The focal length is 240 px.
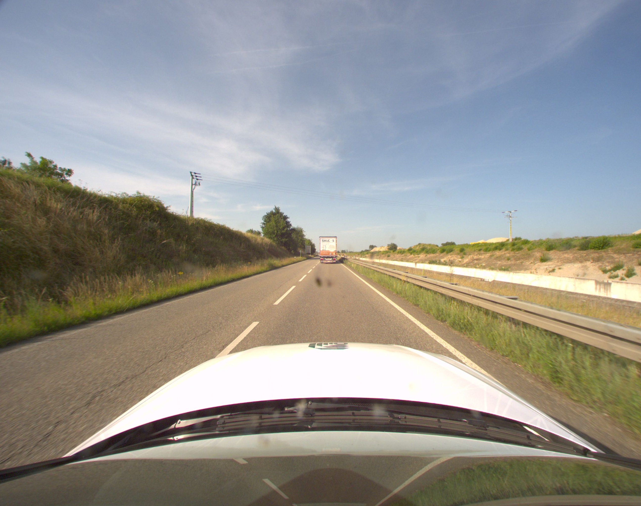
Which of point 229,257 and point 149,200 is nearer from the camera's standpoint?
point 149,200

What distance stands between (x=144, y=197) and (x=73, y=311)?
57.9 feet

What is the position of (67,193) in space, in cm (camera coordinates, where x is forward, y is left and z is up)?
(1454, 1561, 350)

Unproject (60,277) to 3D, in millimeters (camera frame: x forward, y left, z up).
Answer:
(8526, 9386, -914)

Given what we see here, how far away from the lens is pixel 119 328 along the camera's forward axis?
17.3 ft

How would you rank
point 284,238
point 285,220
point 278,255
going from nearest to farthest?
point 278,255
point 284,238
point 285,220

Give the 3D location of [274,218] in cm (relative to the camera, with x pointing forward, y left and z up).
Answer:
(6583, 1385, 907)

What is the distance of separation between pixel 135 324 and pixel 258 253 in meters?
32.0

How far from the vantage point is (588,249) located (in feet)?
147

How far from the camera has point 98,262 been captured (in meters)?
10.3

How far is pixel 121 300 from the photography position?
22.8 ft

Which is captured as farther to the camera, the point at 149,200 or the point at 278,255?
the point at 278,255

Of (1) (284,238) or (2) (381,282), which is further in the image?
(1) (284,238)

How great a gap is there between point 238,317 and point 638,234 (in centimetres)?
6506

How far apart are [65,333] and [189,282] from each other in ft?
18.8

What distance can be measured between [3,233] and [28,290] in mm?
3346

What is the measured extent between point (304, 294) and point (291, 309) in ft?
8.23

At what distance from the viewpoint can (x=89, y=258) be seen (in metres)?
10.3

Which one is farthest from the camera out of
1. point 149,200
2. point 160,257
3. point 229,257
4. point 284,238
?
point 284,238

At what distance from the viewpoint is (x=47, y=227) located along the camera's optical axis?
10.4m

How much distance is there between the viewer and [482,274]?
48194 mm

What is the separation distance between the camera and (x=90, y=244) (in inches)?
457

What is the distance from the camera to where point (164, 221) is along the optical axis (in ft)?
66.1
